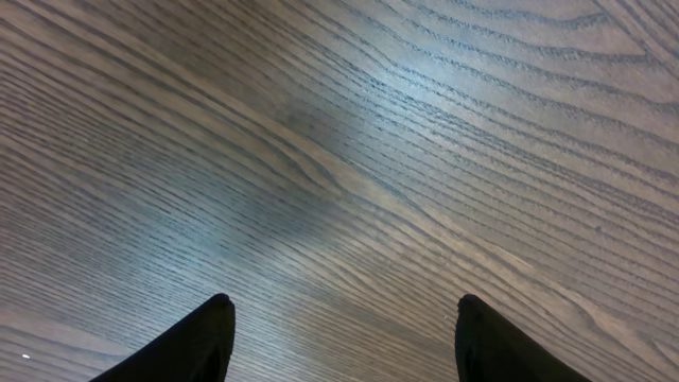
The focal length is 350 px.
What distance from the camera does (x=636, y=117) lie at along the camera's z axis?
17.8cm

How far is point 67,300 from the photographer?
0.187 m

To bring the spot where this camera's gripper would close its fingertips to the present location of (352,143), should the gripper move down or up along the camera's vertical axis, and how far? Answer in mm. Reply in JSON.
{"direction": "up", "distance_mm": 57}

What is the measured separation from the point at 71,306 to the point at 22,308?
0.025 meters

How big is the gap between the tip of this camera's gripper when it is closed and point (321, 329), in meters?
0.124

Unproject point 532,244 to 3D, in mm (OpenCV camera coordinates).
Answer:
(111, 31, 200)

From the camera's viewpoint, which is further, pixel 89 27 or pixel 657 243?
pixel 657 243

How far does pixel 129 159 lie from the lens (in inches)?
6.45

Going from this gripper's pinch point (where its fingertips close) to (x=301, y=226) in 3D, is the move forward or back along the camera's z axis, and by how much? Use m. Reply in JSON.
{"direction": "forward", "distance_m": 0.088}

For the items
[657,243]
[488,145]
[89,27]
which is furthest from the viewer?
[657,243]

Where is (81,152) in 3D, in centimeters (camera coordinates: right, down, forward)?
(-12.3, -1.9, 16.1)

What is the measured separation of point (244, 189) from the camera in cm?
17.4

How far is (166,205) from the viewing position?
0.173 m

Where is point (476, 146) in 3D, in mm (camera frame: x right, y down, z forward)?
(70, -23, 177)

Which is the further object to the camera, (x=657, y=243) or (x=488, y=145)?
(x=657, y=243)

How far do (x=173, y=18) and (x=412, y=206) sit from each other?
0.142 meters

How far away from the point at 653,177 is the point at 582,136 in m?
0.054

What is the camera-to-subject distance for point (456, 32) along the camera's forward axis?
0.515ft

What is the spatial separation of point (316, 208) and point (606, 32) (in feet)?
0.538

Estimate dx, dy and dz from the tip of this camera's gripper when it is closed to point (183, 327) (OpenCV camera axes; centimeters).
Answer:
(-3.3, -0.5, -2.2)

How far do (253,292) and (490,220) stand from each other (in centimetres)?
14.0

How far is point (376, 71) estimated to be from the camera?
0.160 metres

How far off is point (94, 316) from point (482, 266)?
22.4 centimetres

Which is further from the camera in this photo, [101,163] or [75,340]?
[75,340]

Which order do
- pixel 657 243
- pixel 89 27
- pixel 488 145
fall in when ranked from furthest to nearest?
pixel 657 243 > pixel 488 145 > pixel 89 27

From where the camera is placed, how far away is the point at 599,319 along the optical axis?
226mm

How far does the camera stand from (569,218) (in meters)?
0.196
